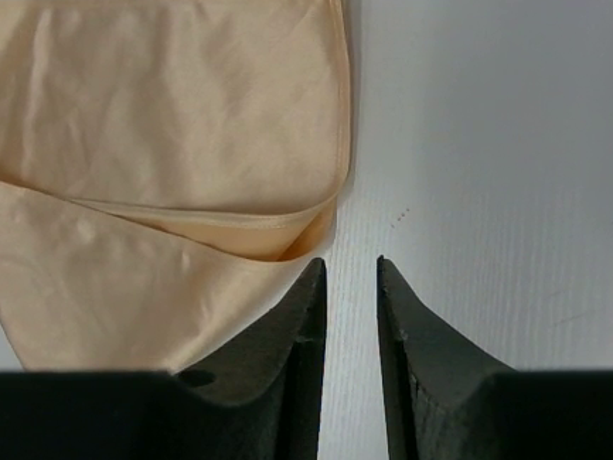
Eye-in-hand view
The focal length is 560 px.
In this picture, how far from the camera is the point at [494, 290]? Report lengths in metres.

0.276 metres

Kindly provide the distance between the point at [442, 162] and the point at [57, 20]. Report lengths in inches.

11.3 inches

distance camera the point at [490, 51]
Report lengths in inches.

10.4 inches

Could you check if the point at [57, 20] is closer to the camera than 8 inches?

nope

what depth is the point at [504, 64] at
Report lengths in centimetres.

26.1 centimetres

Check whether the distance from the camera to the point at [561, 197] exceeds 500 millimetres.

nope

